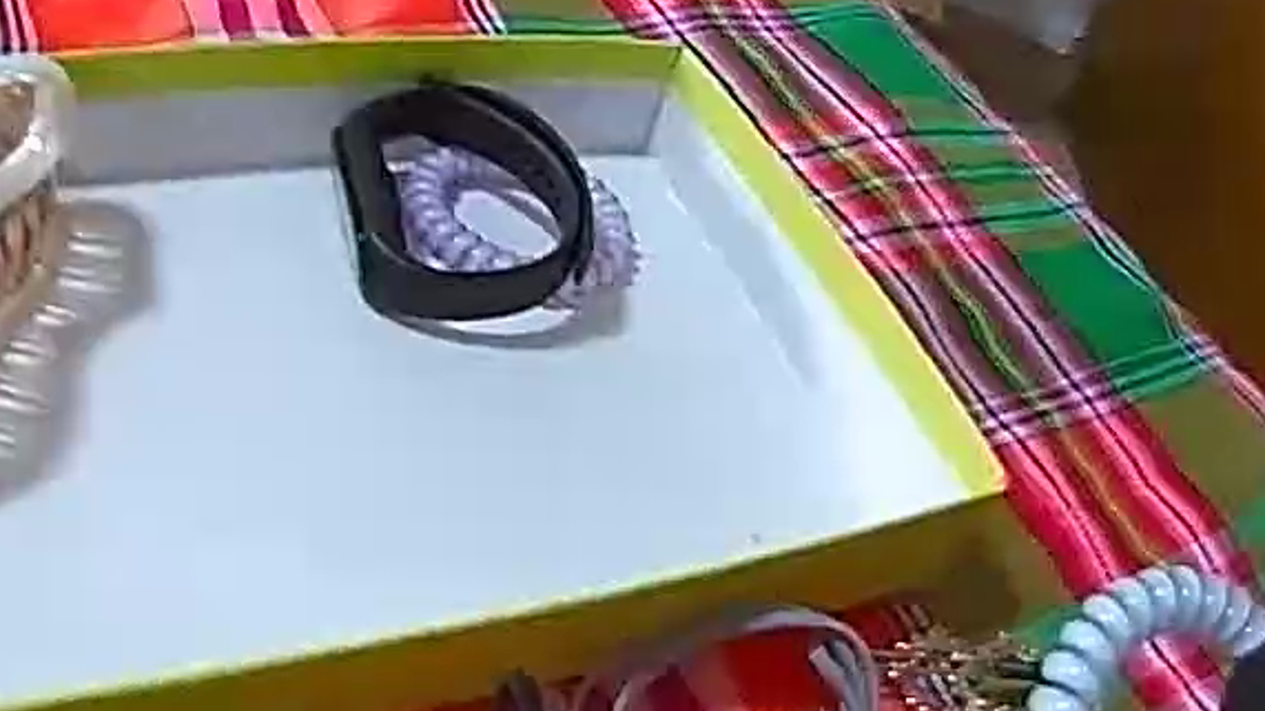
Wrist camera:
how wide the black wristband is? Roughly is fine.
=> Just about 5 cm.
distance camera the black wristband
Roughly is fine.
=> I'd say 28 cm.
